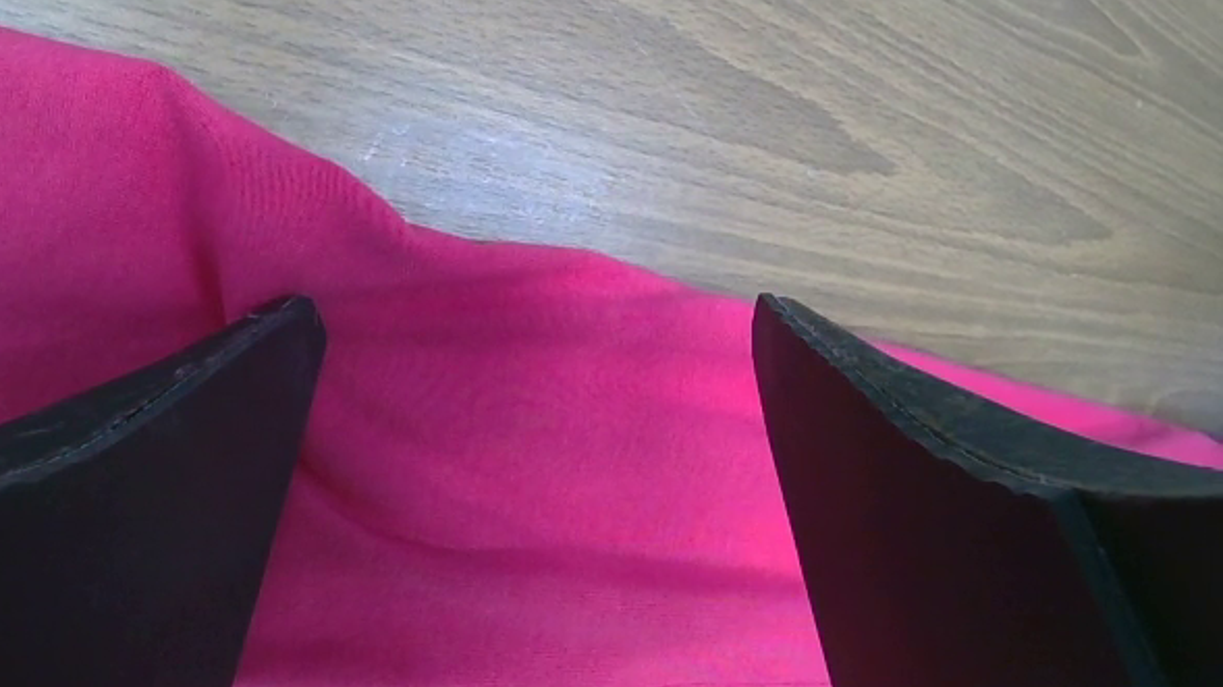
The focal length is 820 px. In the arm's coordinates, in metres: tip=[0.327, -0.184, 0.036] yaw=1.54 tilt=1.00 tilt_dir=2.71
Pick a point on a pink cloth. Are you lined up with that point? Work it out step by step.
Pink cloth: pixel (532, 521)
Going straight down, the gripper lands at: (484, 306)
Gap right in the picture ~ 0.012 m
Gap up in the picture ~ -0.048 m
Picture right, in the arm's axes = (cos(yaw), sin(yaw)) = (cos(1.54), sin(1.54)) = (0.031, 1.000)
Picture up, in the arm's axes = (-sin(yaw), cos(yaw)) = (-1.000, 0.031)
Move = gap right * picture right + gap up * picture up = 0.012 * (0.031, 1.000) + (-0.048) * (-1.000, 0.031) = (0.048, 0.011) m
Target = tip + move = (0.327, -0.184) + (0.048, 0.011) = (0.375, -0.173) m
Length of the move = sqrt(0.048**2 + 0.011**2) = 0.049 m
Lined up (within 0.02 m)? 0.049 >= 0.02, so no
